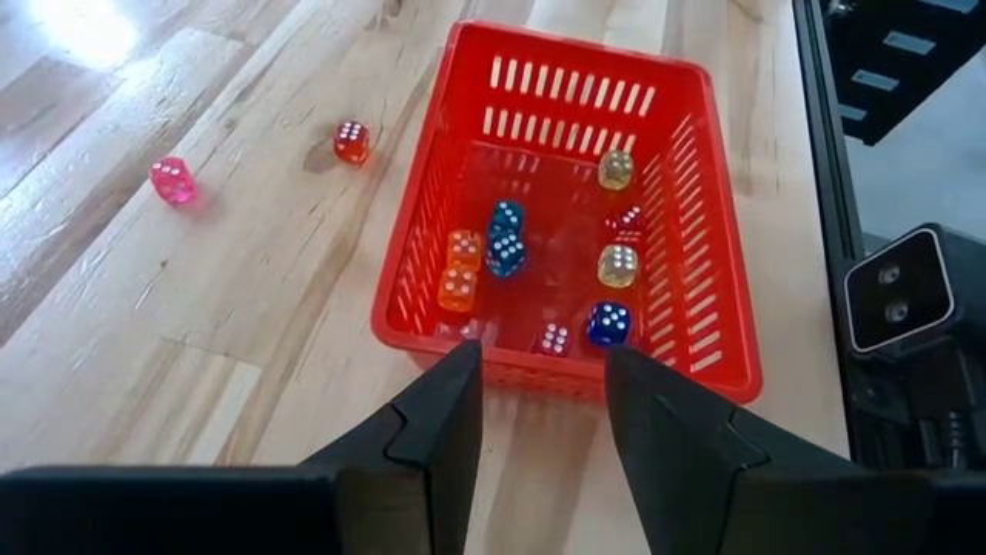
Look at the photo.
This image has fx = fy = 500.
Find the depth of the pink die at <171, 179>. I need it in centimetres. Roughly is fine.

21 centimeters.

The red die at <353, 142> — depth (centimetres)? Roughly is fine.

23 centimeters.

